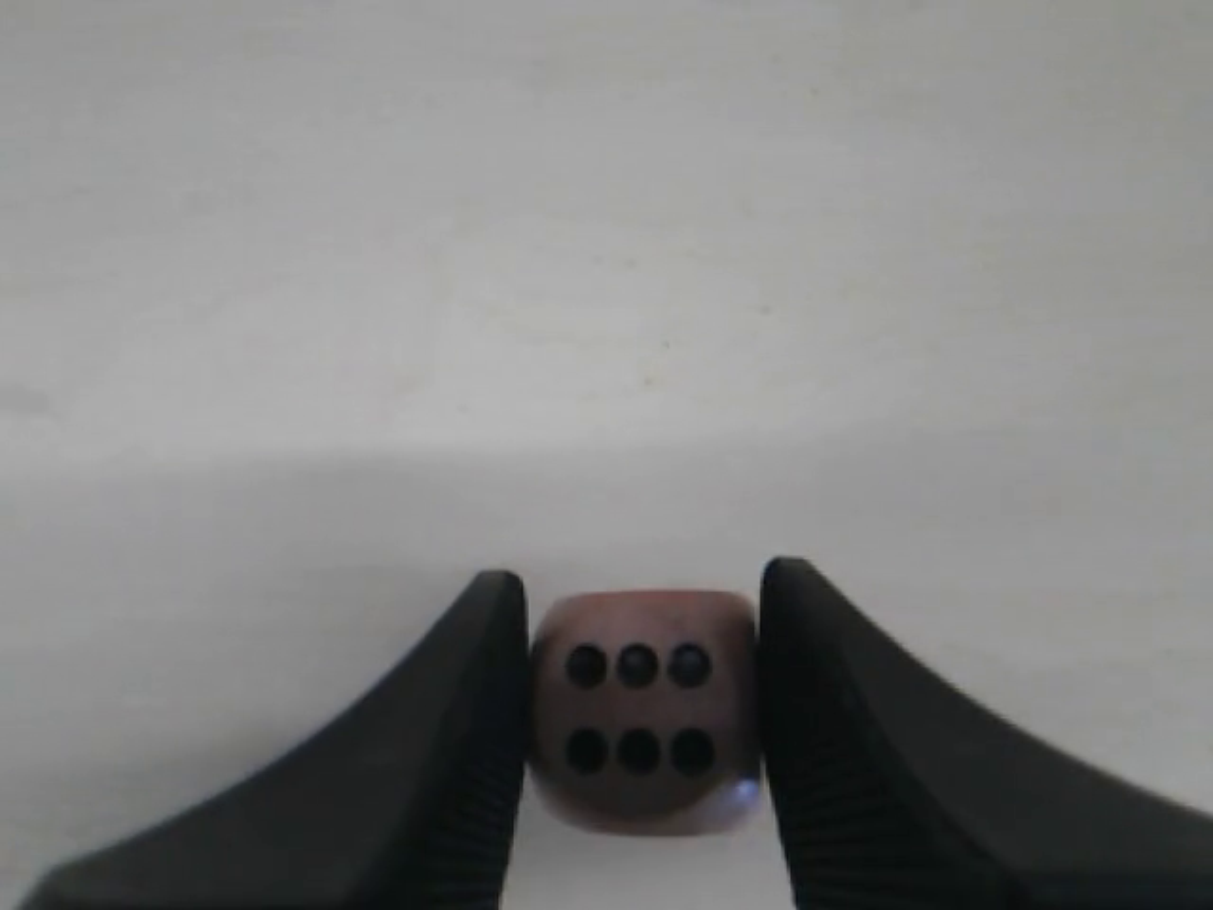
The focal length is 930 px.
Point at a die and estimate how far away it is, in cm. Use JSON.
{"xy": [641, 673], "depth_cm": 11.6}
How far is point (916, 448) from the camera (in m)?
0.228
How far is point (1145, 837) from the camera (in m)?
0.057
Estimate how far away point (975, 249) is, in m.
0.236
